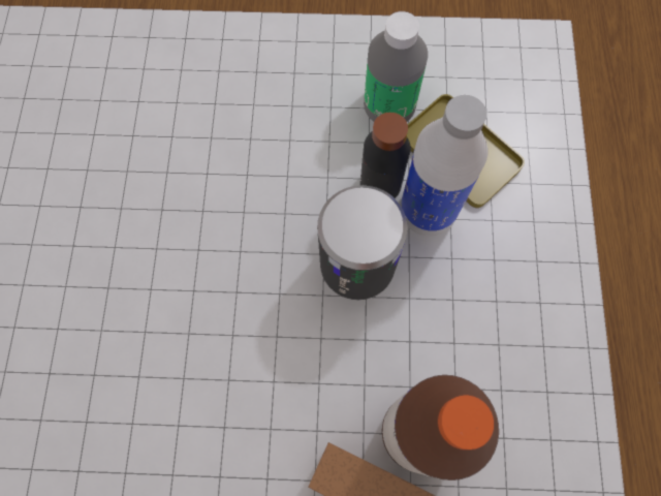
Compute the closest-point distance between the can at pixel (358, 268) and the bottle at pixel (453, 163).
Approx. 2.8 cm
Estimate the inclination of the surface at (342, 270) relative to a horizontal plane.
Approx. 89°
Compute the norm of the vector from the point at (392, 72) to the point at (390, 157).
Approx. 8.8 cm
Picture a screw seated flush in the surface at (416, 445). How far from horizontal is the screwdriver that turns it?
Approx. 28°
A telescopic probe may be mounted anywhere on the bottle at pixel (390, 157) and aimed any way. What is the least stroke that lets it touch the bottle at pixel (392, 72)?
Approx. 4.7 cm
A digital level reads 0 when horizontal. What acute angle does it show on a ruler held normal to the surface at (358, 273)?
Approx. 1°
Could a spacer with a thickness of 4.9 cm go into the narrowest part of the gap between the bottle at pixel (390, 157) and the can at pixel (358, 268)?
No
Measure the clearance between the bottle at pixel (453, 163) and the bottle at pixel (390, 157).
Approx. 0.4 cm
